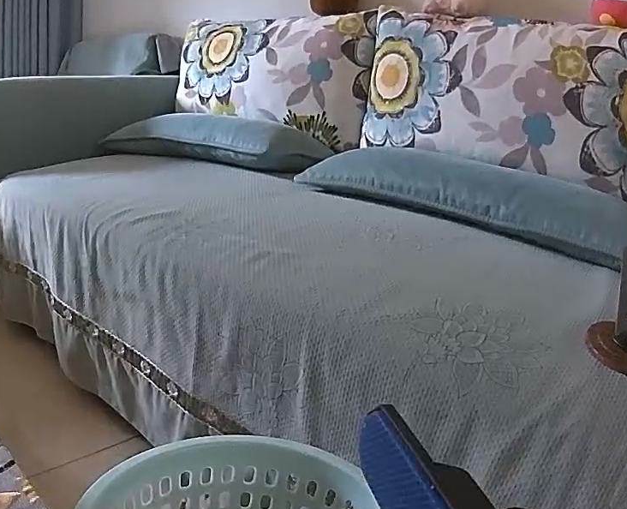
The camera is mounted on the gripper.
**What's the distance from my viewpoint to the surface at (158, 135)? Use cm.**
In this image, the depth of the surface at (158, 135) is roughly 125.9 cm.

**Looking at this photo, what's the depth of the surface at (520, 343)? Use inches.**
The surface at (520, 343) appears at a camera distance of 19.9 in.

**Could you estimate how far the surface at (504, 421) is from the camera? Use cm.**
From where the picture was taken, the surface at (504, 421) is about 44.9 cm away.

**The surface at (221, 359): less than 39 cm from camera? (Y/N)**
N.

